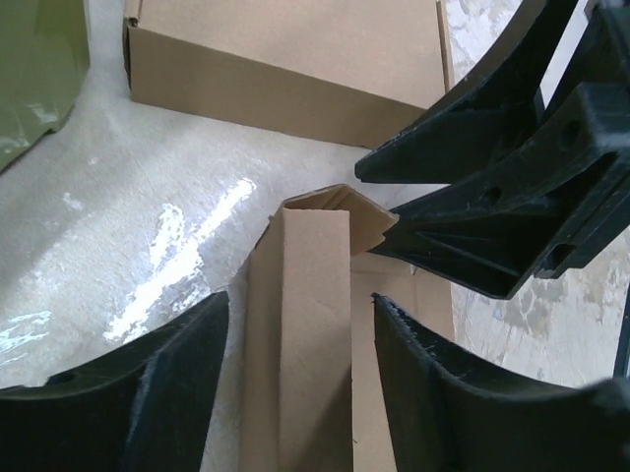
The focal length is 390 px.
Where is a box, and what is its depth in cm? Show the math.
Position in the image: (345, 73)
Opposite edges: (128, 73), (444, 73)
Span in the image = 444 − 128 = 316 px
Physical span ≈ 17.9 cm
Distance from the camera = focal length × physical span ÷ span in the image = 390 × 17.9 ÷ 316 = 22.1 cm
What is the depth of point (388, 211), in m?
0.162
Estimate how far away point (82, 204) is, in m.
0.182
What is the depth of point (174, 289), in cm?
18.9
